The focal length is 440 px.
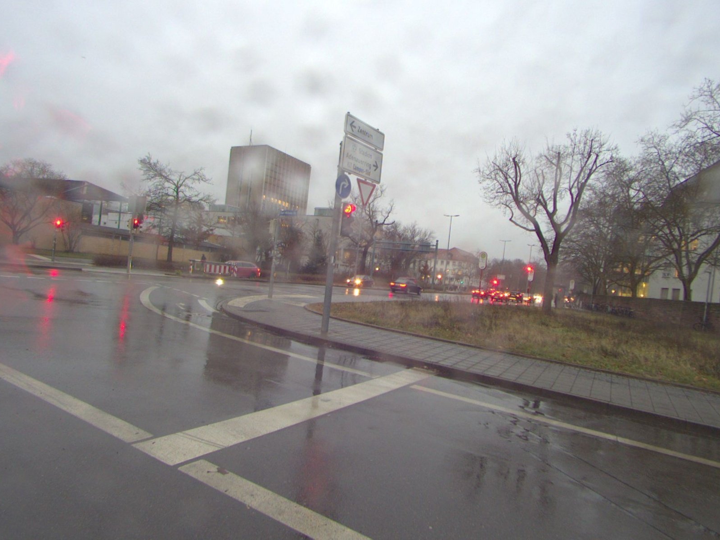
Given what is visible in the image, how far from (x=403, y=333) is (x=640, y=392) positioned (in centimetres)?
559

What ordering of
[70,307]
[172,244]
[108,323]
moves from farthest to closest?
[172,244]
[70,307]
[108,323]

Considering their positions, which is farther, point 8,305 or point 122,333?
point 8,305

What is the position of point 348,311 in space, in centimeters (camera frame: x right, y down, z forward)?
(-43, 139, 1545)

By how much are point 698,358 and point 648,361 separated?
57.2 inches

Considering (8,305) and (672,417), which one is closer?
(672,417)

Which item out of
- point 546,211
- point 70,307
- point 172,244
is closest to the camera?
point 70,307

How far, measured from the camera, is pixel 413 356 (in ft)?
30.3

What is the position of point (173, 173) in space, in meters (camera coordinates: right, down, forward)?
(-22.94, -11.40, 54.20)

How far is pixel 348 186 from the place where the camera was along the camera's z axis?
11259 millimetres

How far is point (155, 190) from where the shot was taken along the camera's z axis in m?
52.9

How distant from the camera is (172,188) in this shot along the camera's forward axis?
53985mm

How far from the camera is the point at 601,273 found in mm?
63299

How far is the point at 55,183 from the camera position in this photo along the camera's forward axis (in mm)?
39755

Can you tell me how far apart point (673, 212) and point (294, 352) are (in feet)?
117

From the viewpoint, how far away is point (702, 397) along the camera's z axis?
835 cm

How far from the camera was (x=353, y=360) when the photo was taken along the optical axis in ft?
28.4

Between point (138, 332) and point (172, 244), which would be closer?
point (138, 332)

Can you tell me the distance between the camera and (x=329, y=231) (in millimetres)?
11297

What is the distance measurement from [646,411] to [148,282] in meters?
17.7

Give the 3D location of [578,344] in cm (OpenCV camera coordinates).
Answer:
(592, 195, 1226)

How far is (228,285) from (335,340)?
23203 mm

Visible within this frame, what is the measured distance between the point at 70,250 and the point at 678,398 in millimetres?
53549
